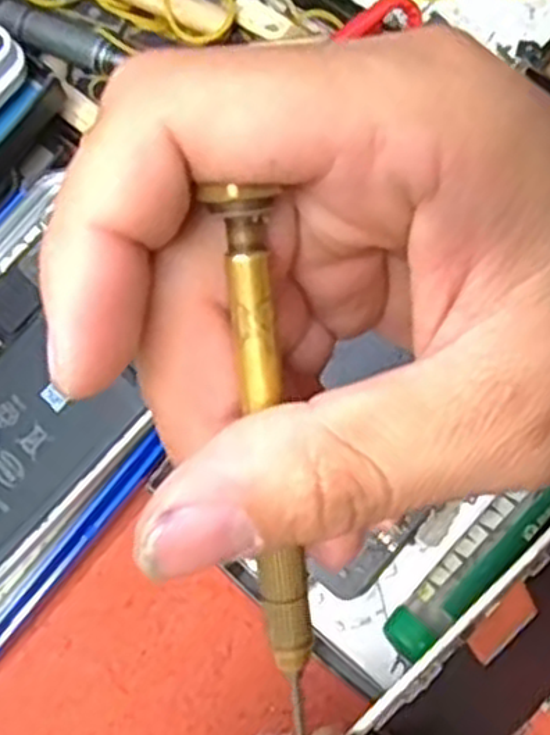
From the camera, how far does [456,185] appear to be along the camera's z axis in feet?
0.45

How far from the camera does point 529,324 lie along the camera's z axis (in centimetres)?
14.6

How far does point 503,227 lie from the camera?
141mm

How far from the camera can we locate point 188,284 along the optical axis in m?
0.15

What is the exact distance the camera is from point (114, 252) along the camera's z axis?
0.13 meters

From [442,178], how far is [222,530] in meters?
0.06

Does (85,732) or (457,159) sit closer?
(457,159)

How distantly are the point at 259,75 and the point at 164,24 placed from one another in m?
0.22

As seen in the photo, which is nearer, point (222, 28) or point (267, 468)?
point (267, 468)

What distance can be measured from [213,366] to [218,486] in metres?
0.03

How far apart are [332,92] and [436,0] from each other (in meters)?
0.24

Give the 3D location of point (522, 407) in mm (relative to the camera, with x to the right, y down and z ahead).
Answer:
(39, 6, 144)

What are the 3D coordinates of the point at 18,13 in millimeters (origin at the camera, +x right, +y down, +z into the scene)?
(-92, -127, 328)

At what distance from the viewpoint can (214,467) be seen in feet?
0.46

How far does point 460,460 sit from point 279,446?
0.094 feet

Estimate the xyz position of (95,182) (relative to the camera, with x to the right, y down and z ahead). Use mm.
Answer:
(-26, -26, 132)

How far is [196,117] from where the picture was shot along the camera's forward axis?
0.422 feet

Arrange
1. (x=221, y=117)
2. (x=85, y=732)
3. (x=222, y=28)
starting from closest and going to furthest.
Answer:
(x=221, y=117) → (x=85, y=732) → (x=222, y=28)

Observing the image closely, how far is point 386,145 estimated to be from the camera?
13.3 cm

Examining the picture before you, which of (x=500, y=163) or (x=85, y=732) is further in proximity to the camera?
(x=85, y=732)

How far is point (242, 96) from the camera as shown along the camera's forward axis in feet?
0.42

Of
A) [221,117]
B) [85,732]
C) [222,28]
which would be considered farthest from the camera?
[222,28]

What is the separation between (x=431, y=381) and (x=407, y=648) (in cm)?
12.9
